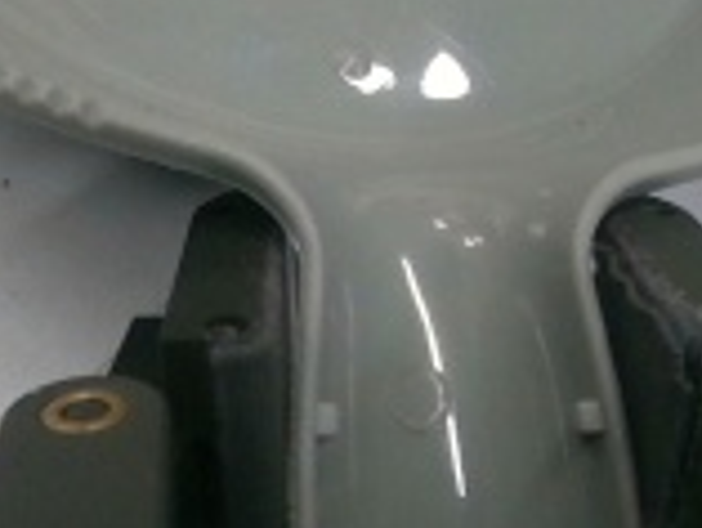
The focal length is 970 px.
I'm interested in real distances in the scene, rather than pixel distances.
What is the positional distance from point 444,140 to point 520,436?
1.68 inches

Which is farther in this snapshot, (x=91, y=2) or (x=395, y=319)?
(x=91, y=2)

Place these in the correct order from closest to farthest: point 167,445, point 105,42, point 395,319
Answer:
point 167,445, point 395,319, point 105,42

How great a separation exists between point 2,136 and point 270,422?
6.7 cm

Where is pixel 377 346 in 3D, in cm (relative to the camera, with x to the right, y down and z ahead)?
(0.3, 0.8, 9.2)

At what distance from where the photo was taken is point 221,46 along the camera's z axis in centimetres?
12.3

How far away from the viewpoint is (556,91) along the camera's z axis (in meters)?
0.127

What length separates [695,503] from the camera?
0.260 ft

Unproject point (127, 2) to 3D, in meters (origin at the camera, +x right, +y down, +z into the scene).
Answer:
(-0.027, -0.031, 0.122)

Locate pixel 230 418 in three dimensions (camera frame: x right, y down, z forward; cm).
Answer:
(-1.0, 1.3, 7.9)

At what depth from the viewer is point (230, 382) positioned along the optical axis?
7.8cm

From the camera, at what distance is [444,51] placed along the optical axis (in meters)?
0.128

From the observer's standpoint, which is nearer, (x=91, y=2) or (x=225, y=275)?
(x=225, y=275)

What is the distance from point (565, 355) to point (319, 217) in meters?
0.028

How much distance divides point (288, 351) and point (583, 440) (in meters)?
0.028

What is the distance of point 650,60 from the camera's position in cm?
12.9

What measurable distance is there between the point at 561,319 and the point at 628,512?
0.020m

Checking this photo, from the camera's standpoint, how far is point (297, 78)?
12.3 cm

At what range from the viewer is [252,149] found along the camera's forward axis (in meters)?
0.098

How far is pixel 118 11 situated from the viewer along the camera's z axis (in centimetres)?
12.1

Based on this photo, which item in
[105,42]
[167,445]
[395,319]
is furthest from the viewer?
[105,42]

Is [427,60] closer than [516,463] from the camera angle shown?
No

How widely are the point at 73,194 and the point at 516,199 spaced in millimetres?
59
